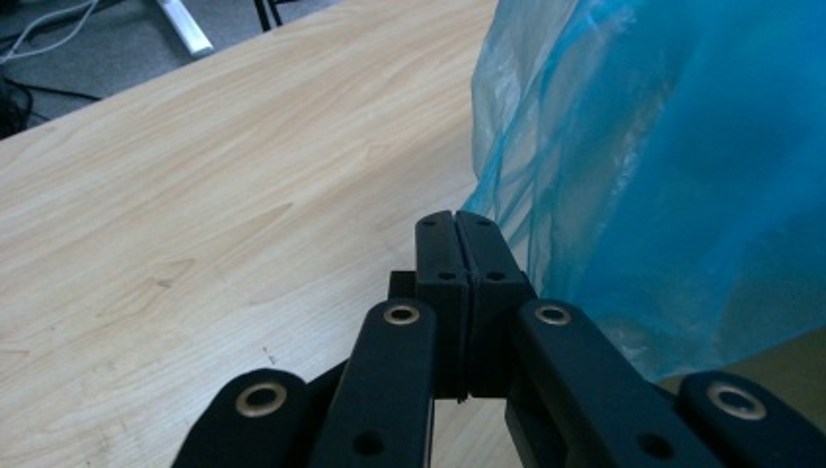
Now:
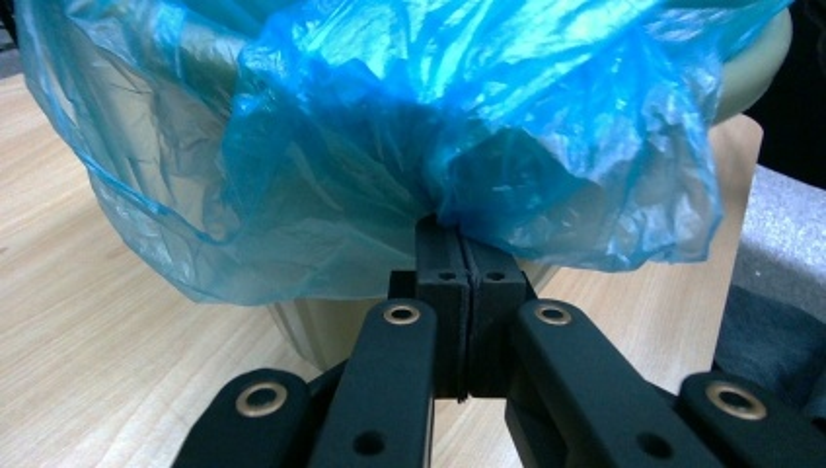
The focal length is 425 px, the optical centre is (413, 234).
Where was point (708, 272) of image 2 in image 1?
out of view
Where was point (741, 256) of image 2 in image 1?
out of view
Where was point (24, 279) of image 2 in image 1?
[308, 238]
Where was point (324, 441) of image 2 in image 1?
on the gripper
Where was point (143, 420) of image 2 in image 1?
hidden
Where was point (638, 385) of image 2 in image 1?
on the gripper
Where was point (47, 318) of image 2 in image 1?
[330, 283]
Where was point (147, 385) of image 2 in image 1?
hidden
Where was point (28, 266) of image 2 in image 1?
[310, 225]
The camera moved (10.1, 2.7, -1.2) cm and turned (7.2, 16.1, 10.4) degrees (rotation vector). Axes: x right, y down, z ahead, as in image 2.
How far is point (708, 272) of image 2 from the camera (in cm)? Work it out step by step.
Match in image 1: out of view, so can't triangulate
Estimated depth ~ 31.4 cm
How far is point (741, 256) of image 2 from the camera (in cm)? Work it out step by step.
Match in image 1: out of view, so can't triangulate
Estimated depth ~ 114.2 cm
